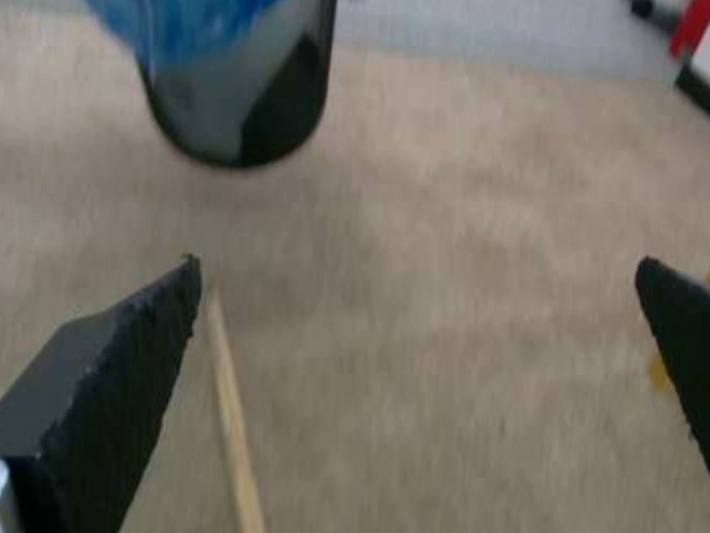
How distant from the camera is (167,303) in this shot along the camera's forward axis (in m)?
0.103

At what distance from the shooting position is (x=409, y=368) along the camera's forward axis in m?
0.491

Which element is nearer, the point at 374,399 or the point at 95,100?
the point at 374,399

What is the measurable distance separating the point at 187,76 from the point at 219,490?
0.244 metres

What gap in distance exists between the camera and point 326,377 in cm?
46.4

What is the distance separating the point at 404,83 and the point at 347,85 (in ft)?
0.342

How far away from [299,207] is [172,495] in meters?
0.289

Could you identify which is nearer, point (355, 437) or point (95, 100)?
point (355, 437)

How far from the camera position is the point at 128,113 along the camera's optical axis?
0.641 metres

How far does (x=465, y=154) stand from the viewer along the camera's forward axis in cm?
75.2

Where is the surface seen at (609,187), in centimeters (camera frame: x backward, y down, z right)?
(-79.7, -9.3, 39.7)

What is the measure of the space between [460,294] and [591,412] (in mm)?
161

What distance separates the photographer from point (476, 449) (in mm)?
452

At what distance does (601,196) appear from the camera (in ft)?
2.549

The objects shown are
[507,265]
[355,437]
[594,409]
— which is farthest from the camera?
[507,265]

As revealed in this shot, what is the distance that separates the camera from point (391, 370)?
485mm

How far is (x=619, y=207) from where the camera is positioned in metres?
0.767

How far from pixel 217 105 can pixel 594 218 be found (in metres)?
0.544

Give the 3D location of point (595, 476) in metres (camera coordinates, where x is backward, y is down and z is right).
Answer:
(-0.460, 0.143, 0.218)

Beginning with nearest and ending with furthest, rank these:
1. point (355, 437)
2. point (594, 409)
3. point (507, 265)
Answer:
point (355, 437) → point (594, 409) → point (507, 265)

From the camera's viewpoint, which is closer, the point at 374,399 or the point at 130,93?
the point at 374,399

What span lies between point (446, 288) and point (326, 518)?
9.90 inches

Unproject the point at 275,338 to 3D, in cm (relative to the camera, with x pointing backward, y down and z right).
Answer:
(-47.9, 4.9, -7.2)
